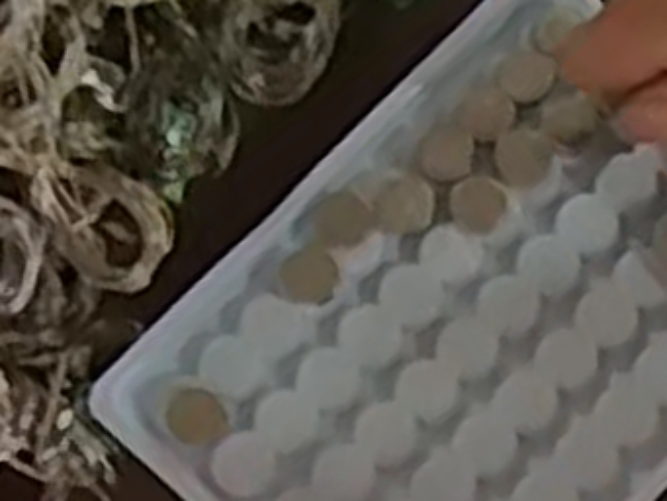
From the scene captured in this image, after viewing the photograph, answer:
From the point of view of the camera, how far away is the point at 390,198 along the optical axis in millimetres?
302

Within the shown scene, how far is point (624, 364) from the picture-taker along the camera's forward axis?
0.950 feet

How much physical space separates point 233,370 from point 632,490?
8.2 centimetres

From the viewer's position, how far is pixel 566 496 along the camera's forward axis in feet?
0.923

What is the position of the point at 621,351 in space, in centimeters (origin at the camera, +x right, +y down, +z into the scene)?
(5.6, 2.0, 28.9)

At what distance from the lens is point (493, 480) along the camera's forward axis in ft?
0.935

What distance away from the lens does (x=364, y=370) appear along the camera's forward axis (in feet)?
0.970

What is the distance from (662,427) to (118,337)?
11.4 cm

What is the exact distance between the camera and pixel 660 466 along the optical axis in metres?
0.285

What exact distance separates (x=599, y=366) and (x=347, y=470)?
53 millimetres

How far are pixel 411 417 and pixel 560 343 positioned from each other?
1.29 inches

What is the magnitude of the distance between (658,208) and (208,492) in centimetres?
10.6

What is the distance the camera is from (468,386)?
11.44 inches

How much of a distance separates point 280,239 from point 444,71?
0.048 metres

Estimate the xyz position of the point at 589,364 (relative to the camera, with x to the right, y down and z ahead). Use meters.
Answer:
(0.050, 0.022, 0.289)

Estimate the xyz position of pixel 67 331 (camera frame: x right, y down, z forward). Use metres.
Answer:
(-0.054, 0.017, 0.315)

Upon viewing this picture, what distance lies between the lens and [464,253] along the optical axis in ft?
0.976

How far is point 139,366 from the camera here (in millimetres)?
302
